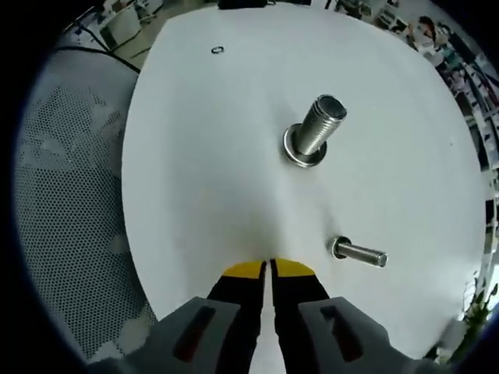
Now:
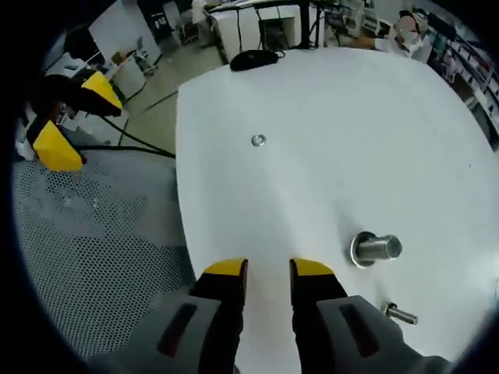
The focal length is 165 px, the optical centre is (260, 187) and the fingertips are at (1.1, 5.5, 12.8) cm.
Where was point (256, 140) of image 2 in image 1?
[216, 50]
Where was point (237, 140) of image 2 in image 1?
[201, 51]
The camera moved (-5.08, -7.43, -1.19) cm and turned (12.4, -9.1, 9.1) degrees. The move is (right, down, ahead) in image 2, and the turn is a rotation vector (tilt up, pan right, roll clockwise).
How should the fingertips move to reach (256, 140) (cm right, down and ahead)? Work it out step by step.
In image 1: (216, 50)
Lens distortion: too large to triangulate
Estimated depth ≈ 21.8 cm
Right of the camera ≈ -0.6 cm
Down from the camera ≈ -6.4 cm
Offset = (right, down, depth) - fingertips = (-0.6, -6.4, 21.8) - (1.1, 5.5, 12.8) = (-1.7, -11.9, 9.0) cm
Between the fingers? no
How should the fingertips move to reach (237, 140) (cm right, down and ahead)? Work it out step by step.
In image 1: (201, 51)
Lens distortion: too large to triangulate
Estimated depth ≈ 22.3 cm
Right of the camera ≈ -3.3 cm
Down from the camera ≈ -6.6 cm
Offset = (right, down, depth) - fingertips = (-3.3, -6.6, 22.3) - (1.1, 5.5, 12.8) = (-4.4, -12.1, 9.5) cm
Between the fingers? no
